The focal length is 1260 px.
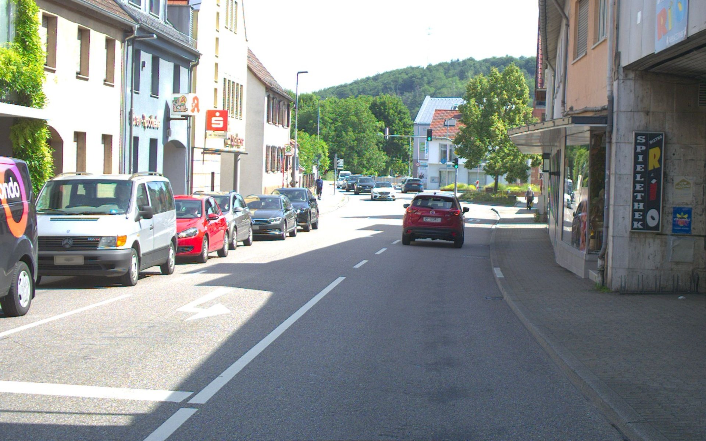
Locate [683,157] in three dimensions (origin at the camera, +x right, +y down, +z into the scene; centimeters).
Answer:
(539, -95, 2042)

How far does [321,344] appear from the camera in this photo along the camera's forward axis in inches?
521

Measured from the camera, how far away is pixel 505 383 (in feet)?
36.4

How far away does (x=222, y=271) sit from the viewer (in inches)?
933

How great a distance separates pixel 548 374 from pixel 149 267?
405 inches

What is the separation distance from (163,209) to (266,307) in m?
4.74

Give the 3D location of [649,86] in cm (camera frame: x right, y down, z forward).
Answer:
(489, -211, 2066)

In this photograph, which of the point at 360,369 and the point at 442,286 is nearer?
the point at 360,369

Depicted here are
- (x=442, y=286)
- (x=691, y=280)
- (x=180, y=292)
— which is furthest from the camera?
(x=442, y=286)

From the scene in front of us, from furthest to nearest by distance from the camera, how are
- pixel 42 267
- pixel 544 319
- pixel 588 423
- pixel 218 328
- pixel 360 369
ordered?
pixel 544 319, pixel 42 267, pixel 218 328, pixel 360 369, pixel 588 423

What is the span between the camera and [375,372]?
11.5m

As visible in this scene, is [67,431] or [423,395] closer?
[67,431]

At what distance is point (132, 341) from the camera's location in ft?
42.2

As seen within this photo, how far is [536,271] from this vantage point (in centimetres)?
2667

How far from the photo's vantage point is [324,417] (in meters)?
8.95

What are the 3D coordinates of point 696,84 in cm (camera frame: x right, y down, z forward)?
(553, -209, 2013)

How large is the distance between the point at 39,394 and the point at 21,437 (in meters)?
1.39

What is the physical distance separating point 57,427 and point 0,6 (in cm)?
2017

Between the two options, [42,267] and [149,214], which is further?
[149,214]

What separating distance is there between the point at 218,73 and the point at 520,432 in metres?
37.7

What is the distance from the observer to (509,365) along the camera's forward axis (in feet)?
40.7

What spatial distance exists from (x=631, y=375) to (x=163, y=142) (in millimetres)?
31110

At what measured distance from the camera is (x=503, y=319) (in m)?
17.7
